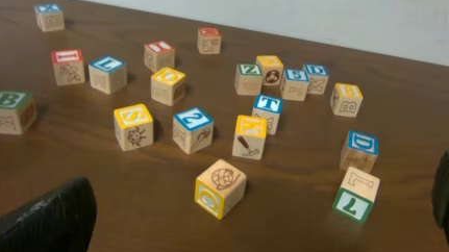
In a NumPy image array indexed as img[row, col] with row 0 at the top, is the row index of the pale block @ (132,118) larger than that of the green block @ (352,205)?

no

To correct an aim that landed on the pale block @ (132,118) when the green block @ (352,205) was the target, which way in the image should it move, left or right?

right

